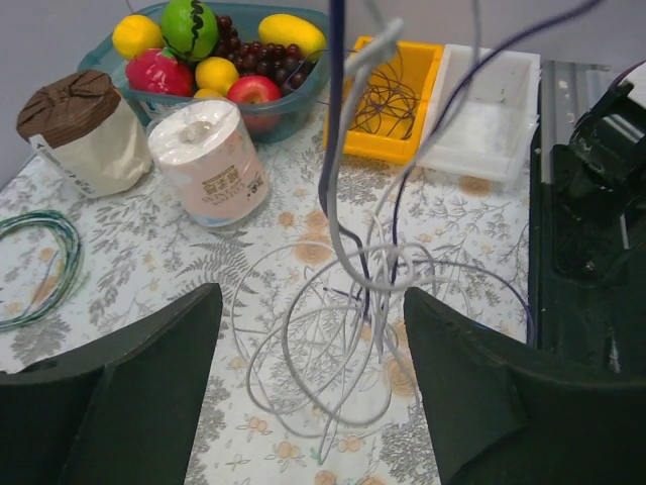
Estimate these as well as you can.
Prompt: If the paper roll swapped spots with whatever lies at the centre of the frame, would the paper roll head left or right?
Response: Right.

Prompt: With the camera turning leftward, would whatever is at the centre of the current view leave the shot earlier or later than the paper roll?
Response: Earlier.

